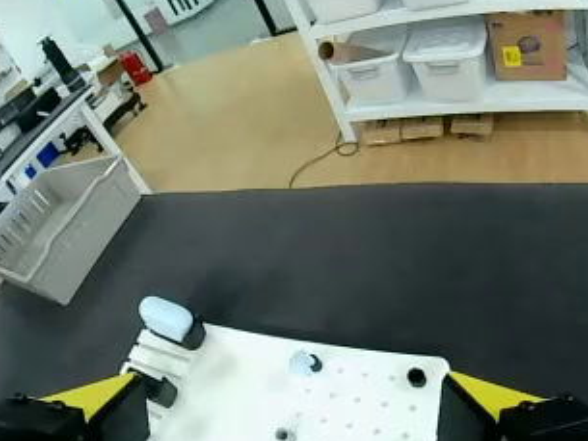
Operator: what depth is the surface at (x=232, y=180) at
1: 2.0 m
2: 3.0 m
Robot: 1
Operator: What's the distance from my viewpoint to the surface at (x=263, y=83)?
1: 1.0 m
2: 2.8 m
3: 0.6 m
4: 1.7 m
Robot: 2
Operator: Pick the farther one: the surface at (x=20, y=266) or the surface at (x=97, y=31).
1: the surface at (x=97, y=31)
2: the surface at (x=20, y=266)
Robot: 1
Operator: The surface at (x=126, y=83): less than 10 m from camera?
1: No
2: Yes
Robot: 2
Operator: Between the surface at (x=172, y=282) and the surface at (x=126, y=83), what's the distance?
1: 1.4 m
2: 2.4 m
3: 0.8 m
4: 4.2 m
Robot: 4
